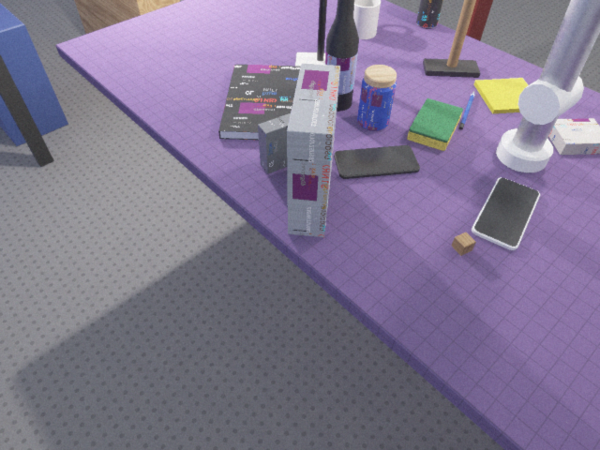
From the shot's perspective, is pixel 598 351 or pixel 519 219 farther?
pixel 519 219

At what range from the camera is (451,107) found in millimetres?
910

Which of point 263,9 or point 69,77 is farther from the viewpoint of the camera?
point 69,77

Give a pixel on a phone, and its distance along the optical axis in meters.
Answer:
(376, 161), 0.829 meters

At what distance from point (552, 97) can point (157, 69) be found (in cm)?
78.3

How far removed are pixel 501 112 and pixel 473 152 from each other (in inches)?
5.79

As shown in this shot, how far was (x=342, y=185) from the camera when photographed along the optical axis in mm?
801

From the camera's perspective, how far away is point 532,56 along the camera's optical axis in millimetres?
2494

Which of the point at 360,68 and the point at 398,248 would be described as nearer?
the point at 398,248

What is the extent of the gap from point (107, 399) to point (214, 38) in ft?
3.246

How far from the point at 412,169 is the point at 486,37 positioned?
7.278 ft

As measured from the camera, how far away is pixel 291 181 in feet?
2.103

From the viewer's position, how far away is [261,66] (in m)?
1.012

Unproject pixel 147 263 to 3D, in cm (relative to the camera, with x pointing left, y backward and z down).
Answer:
(51.3, -157.4, 13.1)

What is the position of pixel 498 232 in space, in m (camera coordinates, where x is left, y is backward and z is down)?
(-0.308, -0.726, 0.011)

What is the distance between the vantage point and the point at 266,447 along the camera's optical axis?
1.201 metres

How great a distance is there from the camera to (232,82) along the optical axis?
0.968 m

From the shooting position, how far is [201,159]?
2.751 feet
